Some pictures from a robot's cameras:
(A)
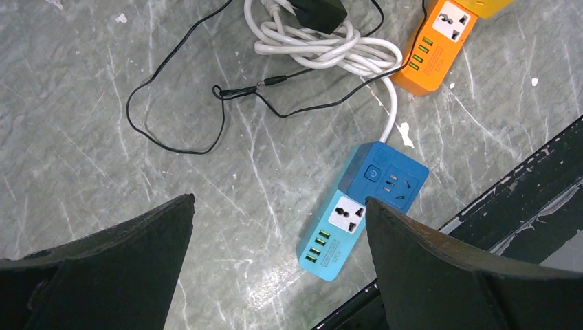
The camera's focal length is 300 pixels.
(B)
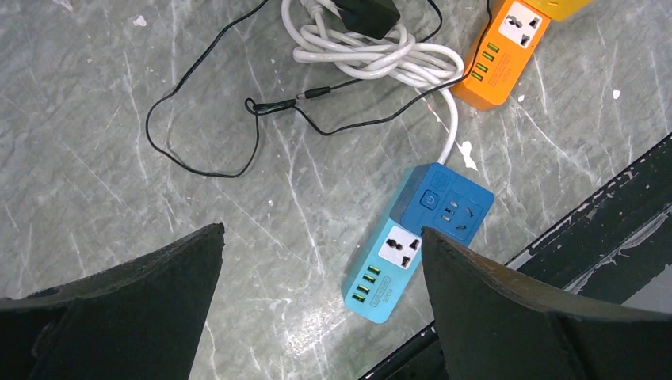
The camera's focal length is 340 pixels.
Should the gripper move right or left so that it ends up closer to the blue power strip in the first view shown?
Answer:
Right
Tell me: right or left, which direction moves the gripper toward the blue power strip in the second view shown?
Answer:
Right
